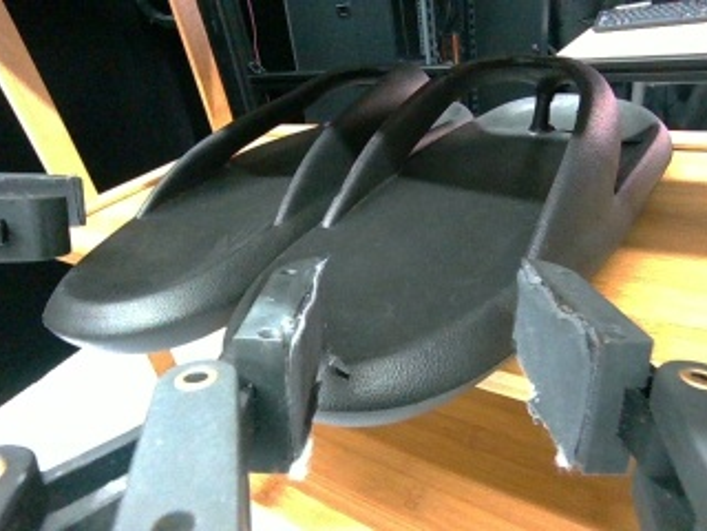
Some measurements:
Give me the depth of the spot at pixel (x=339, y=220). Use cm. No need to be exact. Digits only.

20

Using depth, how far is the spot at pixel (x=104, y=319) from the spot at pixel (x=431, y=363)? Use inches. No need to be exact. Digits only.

4

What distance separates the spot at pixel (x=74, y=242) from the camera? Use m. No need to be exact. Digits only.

0.28

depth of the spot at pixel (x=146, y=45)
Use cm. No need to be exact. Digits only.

115

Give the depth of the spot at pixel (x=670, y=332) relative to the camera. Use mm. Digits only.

146

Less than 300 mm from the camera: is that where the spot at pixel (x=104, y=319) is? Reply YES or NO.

YES

